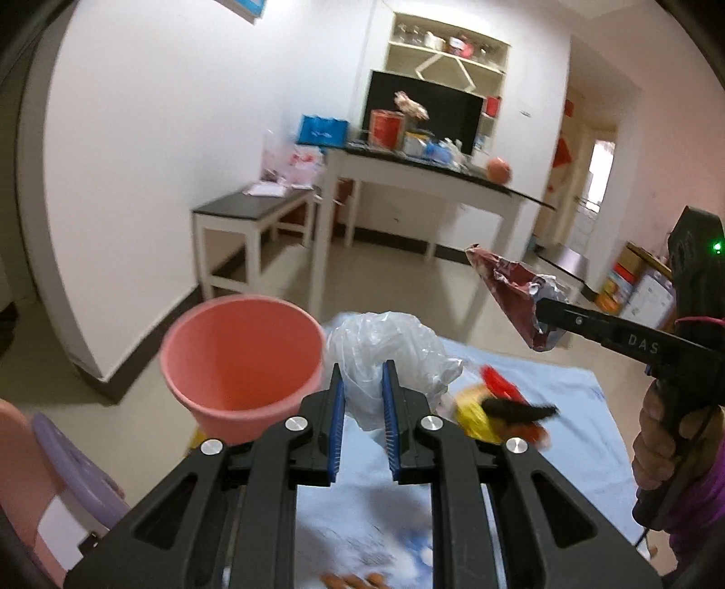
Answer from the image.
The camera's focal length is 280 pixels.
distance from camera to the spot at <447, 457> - 6.3 cm.
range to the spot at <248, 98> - 102.3 cm.
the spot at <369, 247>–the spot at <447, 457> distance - 202.3 cm.
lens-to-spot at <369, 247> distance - 204.1 cm.
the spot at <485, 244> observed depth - 204.9 cm.
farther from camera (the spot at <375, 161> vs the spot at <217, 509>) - The spot at <375, 161>.
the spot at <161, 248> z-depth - 80.2 cm.
